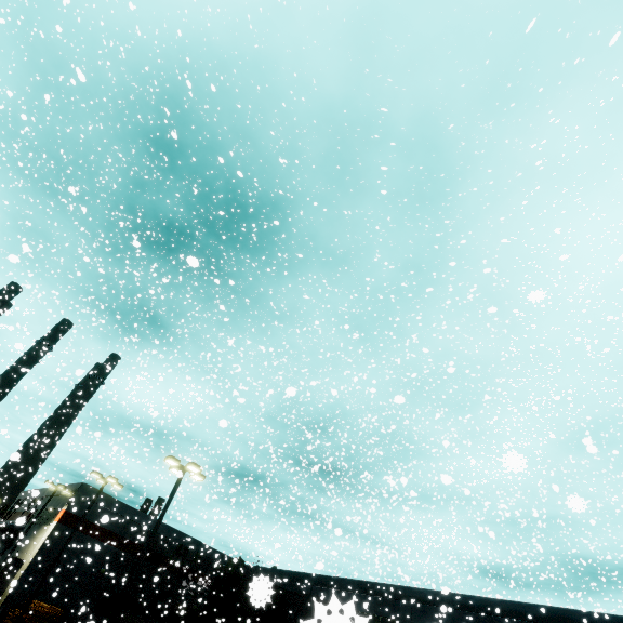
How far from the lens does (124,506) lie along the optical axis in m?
34.1

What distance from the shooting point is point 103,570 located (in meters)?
31.2

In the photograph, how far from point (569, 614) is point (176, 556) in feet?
114

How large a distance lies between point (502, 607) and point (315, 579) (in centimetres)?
1773

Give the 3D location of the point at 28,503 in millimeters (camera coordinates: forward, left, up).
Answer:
(40059, 33750, -22916)

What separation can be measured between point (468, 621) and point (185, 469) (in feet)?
79.7

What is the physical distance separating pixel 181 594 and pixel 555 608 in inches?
1325

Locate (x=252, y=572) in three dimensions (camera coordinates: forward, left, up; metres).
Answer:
(40.14, 7.05, -30.77)

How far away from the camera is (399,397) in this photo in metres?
5.95

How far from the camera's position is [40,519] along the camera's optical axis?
112ft

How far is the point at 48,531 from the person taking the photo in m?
29.6

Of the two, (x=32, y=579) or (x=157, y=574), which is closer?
(x=32, y=579)

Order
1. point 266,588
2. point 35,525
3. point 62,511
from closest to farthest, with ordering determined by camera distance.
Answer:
point 266,588 < point 62,511 < point 35,525

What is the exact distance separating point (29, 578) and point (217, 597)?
50.9 feet

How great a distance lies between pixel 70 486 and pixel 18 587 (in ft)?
27.5

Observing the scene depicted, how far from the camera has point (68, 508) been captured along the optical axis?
101 feet

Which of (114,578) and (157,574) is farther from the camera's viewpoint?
(157,574)

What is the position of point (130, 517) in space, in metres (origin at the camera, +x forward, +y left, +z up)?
(34.15, 18.34, -20.82)

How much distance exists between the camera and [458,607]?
26.3 metres

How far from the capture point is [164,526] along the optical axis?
36.3 m

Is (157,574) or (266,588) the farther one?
(157,574)

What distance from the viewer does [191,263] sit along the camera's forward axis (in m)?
3.36

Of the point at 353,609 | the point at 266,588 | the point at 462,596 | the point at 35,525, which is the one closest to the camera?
the point at 353,609
